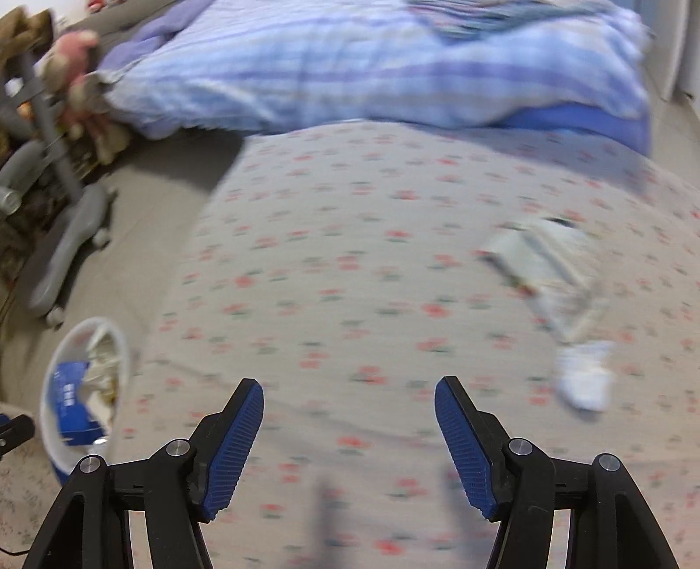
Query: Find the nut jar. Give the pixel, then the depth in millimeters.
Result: No nut jar in view, so I can't say.
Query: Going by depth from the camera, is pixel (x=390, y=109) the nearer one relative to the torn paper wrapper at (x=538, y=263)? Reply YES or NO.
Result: NO
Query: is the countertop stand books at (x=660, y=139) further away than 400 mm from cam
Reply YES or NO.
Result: I'd need a view that shows the countertop stand books, and this one doesn't.
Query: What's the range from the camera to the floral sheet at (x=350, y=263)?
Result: about 248 mm
